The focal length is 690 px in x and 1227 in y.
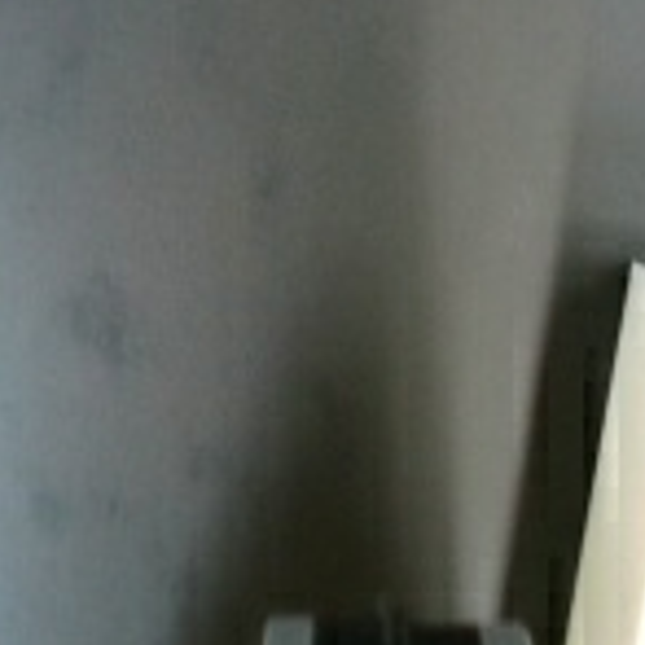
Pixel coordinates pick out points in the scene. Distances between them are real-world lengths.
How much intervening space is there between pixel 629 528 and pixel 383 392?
0.06 meters

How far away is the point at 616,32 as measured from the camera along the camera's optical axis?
0.15 metres

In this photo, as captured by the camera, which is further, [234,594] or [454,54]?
[234,594]

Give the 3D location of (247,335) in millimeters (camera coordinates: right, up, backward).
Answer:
(-18, -2, -166)

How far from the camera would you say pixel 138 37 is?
0.15m

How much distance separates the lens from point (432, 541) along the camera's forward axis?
0.18m

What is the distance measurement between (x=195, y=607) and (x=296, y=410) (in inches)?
1.60

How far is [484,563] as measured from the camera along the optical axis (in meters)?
0.18

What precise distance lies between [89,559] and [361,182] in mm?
87

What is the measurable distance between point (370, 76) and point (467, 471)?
62 mm

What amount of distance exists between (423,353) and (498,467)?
0.087ft

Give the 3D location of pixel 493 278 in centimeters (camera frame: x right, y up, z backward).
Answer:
(4.1, 0.6, -16.4)

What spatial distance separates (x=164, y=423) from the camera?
0.17 m

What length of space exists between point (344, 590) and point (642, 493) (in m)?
0.07

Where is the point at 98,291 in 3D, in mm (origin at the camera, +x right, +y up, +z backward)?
(-52, 4, -163)

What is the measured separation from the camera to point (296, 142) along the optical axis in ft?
0.52

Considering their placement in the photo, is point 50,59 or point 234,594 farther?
point 234,594

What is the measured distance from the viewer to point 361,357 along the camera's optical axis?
168 millimetres

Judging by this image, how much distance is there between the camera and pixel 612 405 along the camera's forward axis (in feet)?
0.55

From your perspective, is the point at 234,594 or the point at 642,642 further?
the point at 234,594

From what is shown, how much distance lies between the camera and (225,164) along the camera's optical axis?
0.517 ft
